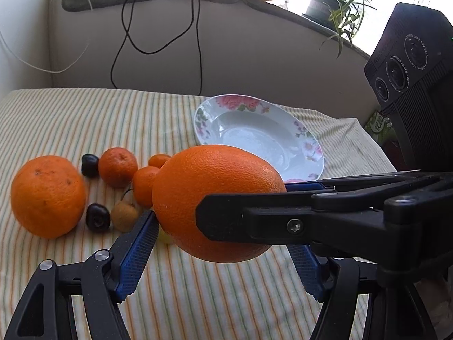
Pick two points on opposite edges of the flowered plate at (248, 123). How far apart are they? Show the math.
Physical size ≈ 18.0 cm
Edge pixels: (198, 106), (324, 163)
Size in pixels = √((324 − 198)² + (163 − 106)²) = 138 px
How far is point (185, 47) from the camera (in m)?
0.457
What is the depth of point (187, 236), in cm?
9.0
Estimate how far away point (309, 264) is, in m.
0.072
